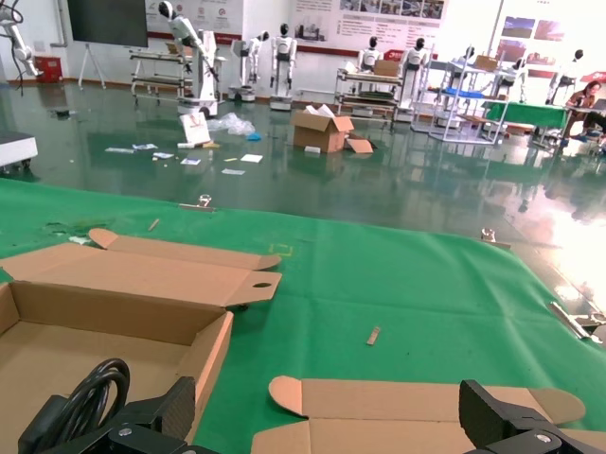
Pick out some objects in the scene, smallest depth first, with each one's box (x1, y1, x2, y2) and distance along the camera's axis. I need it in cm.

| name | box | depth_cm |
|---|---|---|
| open cardboard box | [252, 376, 606, 454] | 33.5 |
| open cardboard box | [0, 229, 281, 452] | 39.2 |
| metal binder clip | [179, 195, 216, 213] | 78.5 |
| open cardboard box | [291, 111, 354, 153] | 412.2 |
| clear plastic bag | [207, 113, 256, 136] | 468.3 |
| white humanoid robot | [495, 58, 528, 103] | 490.7 |
| white humanoid robot | [545, 49, 584, 104] | 493.5 |
| white humanoid robot | [159, 1, 218, 117] | 522.9 |
| white humanoid robot | [396, 38, 428, 122] | 547.2 |
| black television screen | [67, 0, 148, 47] | 560.1 |
| red box | [34, 57, 62, 83] | 570.9 |
| white humanoid robot | [353, 36, 383, 117] | 573.0 |
| metal cart | [130, 51, 192, 105] | 580.3 |
| metal cart | [335, 69, 404, 129] | 583.5 |
| white humanoid robot | [270, 24, 297, 111] | 593.2 |
| white humanoid robot | [229, 31, 270, 102] | 601.3 |

